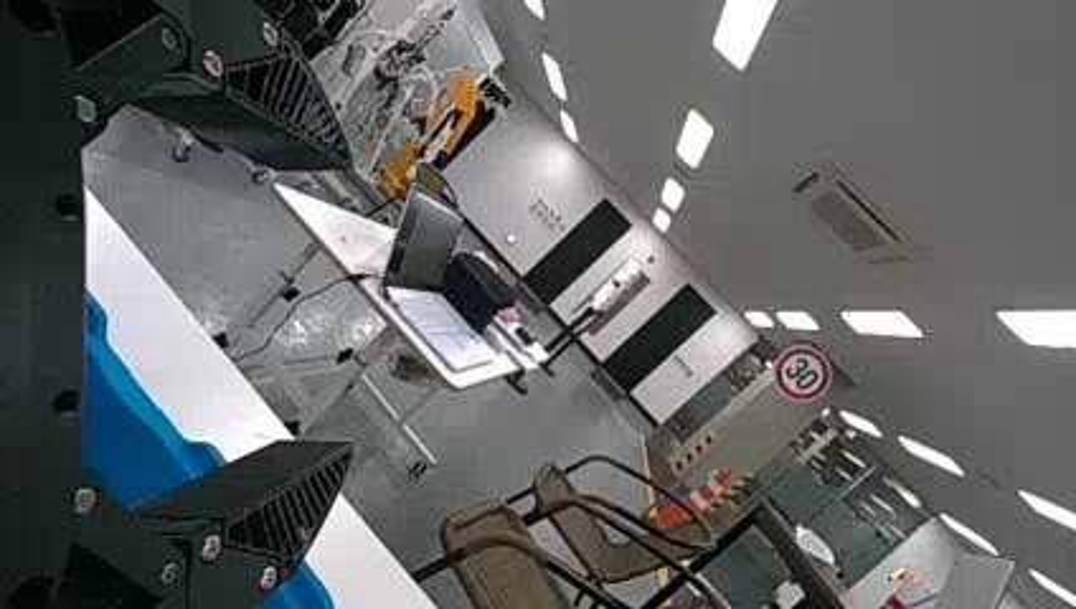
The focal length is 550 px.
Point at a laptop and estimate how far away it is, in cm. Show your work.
Pixel: (432, 224)
Edges: (408, 193), (452, 368)
Span in the image = sqrt((452 - 408)^2 + (368 - 193)^2) = 180 px
True span ≈ 39.0 cm
Distance from the camera = focal length * true span / span in the image = 550 * 39.0 / 180 = 119.2 cm
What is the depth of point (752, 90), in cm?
372.2
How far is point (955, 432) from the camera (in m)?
5.500
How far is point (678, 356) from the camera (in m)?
9.019
